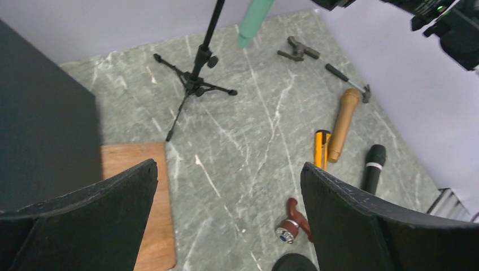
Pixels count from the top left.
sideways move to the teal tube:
right by 27mm
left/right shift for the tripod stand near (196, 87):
left by 79mm
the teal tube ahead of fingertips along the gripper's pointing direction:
303mm
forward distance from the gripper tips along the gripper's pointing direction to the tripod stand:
295mm
